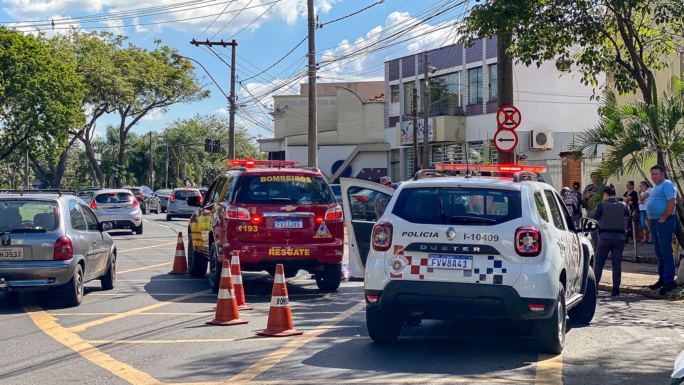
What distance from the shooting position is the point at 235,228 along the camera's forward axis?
432 inches

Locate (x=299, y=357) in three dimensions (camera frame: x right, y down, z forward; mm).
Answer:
(-391, 1503, 7020)

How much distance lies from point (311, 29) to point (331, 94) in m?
49.9

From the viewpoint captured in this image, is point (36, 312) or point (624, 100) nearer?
point (36, 312)

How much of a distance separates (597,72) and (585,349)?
7926 millimetres

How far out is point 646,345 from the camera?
7871 mm

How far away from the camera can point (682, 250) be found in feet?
39.3

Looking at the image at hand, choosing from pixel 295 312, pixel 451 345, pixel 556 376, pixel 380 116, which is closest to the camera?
pixel 556 376

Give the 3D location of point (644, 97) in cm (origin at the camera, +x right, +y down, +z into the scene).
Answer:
(516, -161, 1316)

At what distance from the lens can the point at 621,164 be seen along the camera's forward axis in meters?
12.6

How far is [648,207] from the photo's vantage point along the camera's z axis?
38.9 feet

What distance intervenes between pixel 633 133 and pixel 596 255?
209 cm

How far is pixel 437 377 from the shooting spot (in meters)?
6.28

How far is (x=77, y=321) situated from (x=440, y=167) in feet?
15.4

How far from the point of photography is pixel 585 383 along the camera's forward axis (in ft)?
20.1

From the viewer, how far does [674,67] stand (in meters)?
21.4

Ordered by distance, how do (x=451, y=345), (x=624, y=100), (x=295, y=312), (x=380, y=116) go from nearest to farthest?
(x=451, y=345), (x=295, y=312), (x=624, y=100), (x=380, y=116)

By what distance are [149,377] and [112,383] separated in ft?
1.02

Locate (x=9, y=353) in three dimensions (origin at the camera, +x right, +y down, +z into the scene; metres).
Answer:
(-3.12, 1.51, 7.24)

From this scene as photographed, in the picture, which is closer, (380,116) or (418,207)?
(418,207)

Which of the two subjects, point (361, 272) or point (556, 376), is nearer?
point (556, 376)

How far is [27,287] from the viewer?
9.73m

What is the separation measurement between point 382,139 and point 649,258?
39406mm
